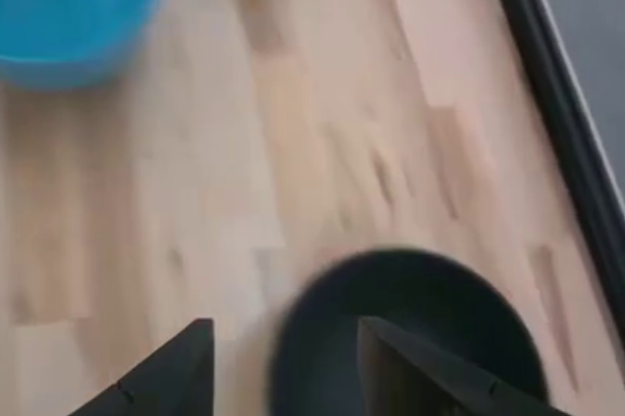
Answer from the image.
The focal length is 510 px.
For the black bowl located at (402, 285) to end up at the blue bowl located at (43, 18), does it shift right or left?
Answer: Left.
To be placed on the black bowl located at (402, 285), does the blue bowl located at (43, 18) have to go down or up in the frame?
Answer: Down.
